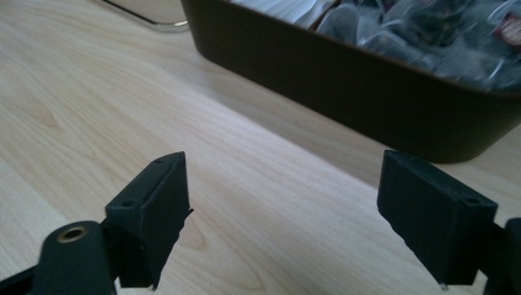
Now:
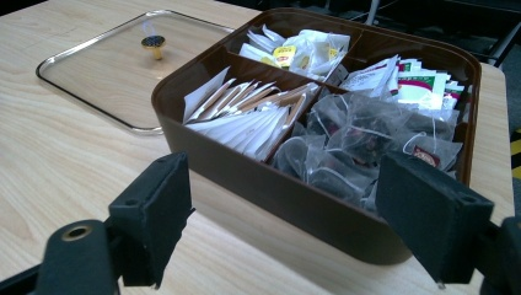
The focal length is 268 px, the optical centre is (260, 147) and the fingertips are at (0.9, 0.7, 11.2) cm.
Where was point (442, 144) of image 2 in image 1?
out of view
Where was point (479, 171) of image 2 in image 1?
out of view
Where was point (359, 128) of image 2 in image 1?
out of view
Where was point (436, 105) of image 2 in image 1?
out of view
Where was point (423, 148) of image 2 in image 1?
[519, 16]
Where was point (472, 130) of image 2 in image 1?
out of view
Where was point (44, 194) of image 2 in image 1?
[66, 88]
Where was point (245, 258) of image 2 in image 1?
[277, 151]
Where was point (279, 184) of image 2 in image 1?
[324, 57]
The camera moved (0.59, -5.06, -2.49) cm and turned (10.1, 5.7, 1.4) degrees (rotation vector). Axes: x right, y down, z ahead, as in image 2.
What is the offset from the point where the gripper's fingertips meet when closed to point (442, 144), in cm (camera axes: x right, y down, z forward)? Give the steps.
Match in image 1: out of view, so can't triangulate
Depth ≈ 20.7 cm
Right of the camera ≈ 14.3 cm
Down from the camera ≈ -0.2 cm
From the fingertips = (right, down, depth) − fingertips = (14.3, -0.2, 20.7) − (0.9, 0.7, 11.2) = (13.4, -0.9, 9.5) cm
If I closed now, would that point be between the fingertips? no
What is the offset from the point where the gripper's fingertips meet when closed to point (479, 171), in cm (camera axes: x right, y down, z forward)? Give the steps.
Match in image 1: out of view, so can't triangulate
Depth ≈ 25.7 cm
Right of the camera ≈ 21.3 cm
Down from the camera ≈ 2.3 cm
From the fingertips = (right, down, depth) − fingertips = (21.3, 2.3, 25.7) − (0.9, 0.7, 11.2) = (20.4, 1.6, 14.5) cm
If I closed now, would that point be between the fingertips? no
